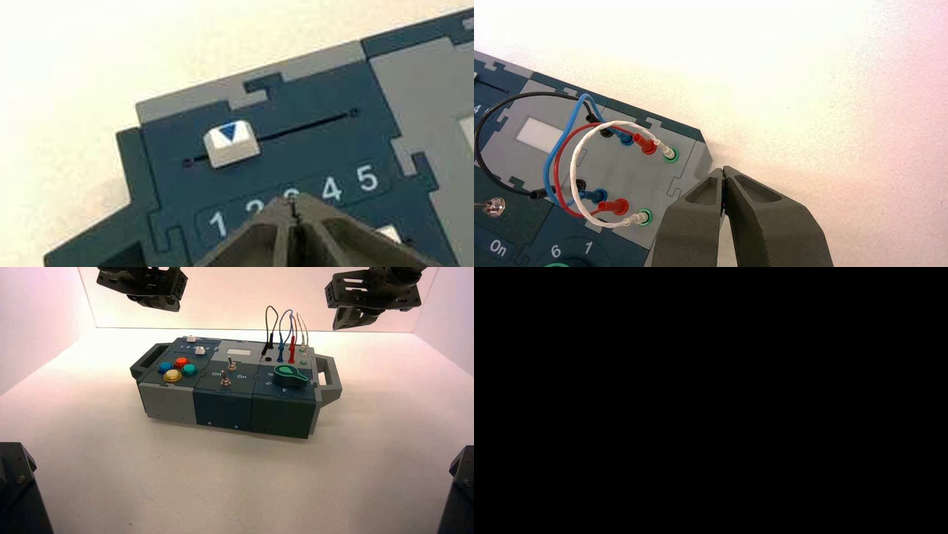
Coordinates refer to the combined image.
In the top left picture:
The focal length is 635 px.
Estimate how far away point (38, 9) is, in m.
0.385
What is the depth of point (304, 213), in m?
0.125
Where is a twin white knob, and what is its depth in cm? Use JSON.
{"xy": [232, 140], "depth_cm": 23.6}
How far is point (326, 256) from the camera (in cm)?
10.6
